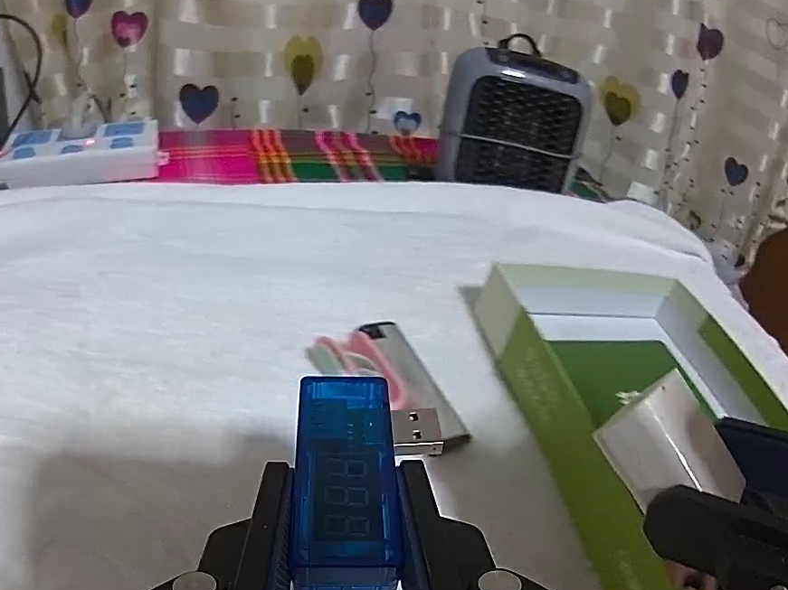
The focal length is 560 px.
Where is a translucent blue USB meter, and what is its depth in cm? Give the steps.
Location: (347, 493)
Opposite edges: (293, 486), (398, 486)
Span in pixels = 398 - 293 = 105 px
Physical span ≈ 2.1 cm
Distance from the camera = focal length · physical span / span in pixels = 560 · 2.1 / 105 = 11.2 cm
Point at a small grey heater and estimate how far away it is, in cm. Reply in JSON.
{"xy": [513, 122], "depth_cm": 39.2}
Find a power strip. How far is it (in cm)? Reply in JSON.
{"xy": [121, 151], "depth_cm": 39.4}
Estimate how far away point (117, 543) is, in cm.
17.5
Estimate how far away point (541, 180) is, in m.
0.42
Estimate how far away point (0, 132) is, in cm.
37.3
